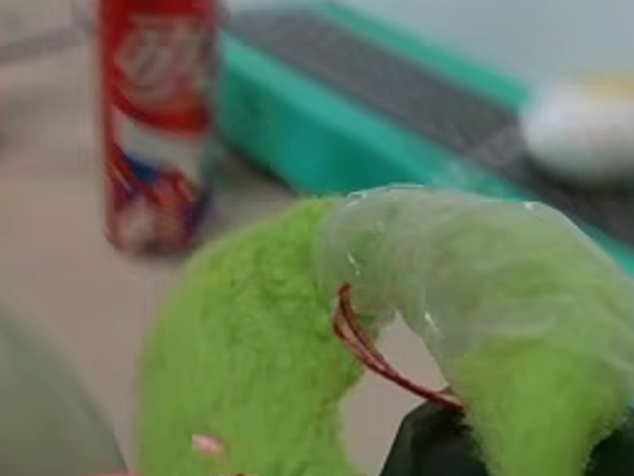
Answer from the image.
The distance between the camera and the green plush keychain located at (484, 372) comes out to 7.9 cm.
Comparing the spot at (176, 127) with the spot at (470, 416), the object at greater depth is the spot at (176, 127).
Along the camera's viewing axis, the spot at (163, 117) is 43.8 cm out.
Between the spot at (163, 117) and the green plush keychain located at (484, 372), the distance is 37.3 cm.
The segment joining the spot at (297, 333) and the spot at (389, 83) has a length of 46.1 cm.
Between the spot at (389, 83) and the spot at (620, 81), the one that comes first in depth is the spot at (620, 81).
